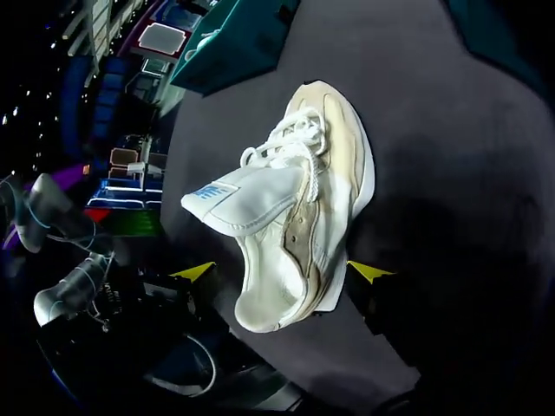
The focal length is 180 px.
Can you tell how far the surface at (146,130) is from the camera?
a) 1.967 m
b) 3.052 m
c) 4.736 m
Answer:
c
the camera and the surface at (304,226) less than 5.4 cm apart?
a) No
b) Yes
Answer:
a
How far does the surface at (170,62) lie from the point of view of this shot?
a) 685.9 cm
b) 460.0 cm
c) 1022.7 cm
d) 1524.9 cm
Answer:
b
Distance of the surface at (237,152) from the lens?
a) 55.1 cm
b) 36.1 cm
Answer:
b
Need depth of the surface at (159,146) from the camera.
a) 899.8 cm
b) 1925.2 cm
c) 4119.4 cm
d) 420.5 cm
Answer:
d
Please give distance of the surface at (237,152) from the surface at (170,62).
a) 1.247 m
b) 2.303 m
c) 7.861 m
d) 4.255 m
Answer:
c
